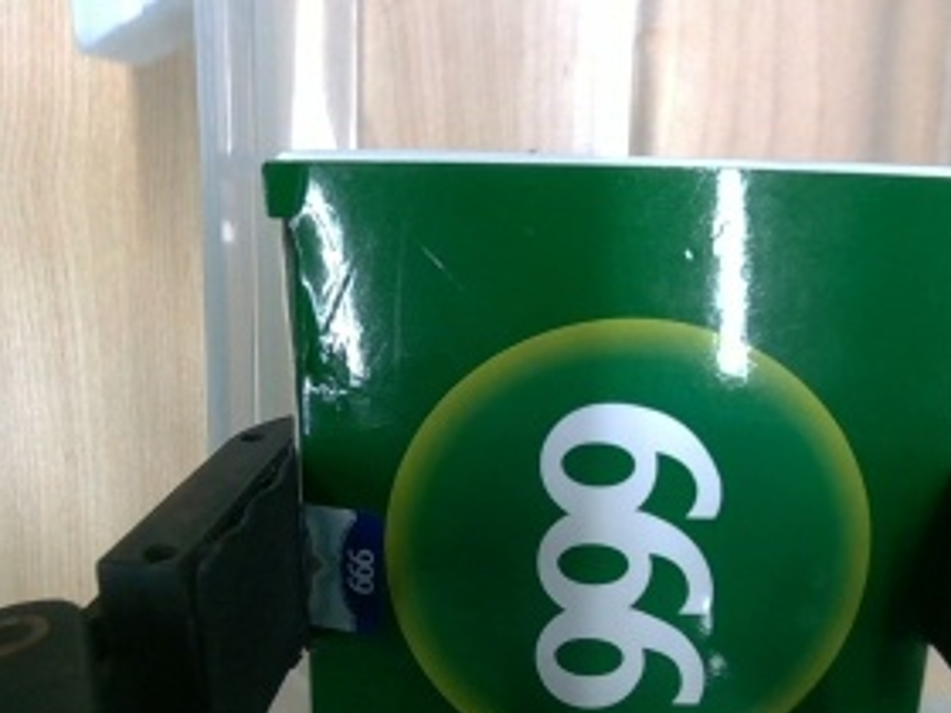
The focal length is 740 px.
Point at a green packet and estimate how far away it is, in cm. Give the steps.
Location: (630, 354)
Edge pixels: (303, 483), (945, 483)
Apparent span = 945 - 303 = 642 px
True span ≈ 7.4 cm
Distance = focal length * true span / apparent span = 740 * 7.4 / 642 = 8.5 cm
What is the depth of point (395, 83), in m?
0.196
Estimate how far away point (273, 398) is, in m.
0.205
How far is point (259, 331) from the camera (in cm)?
20.2
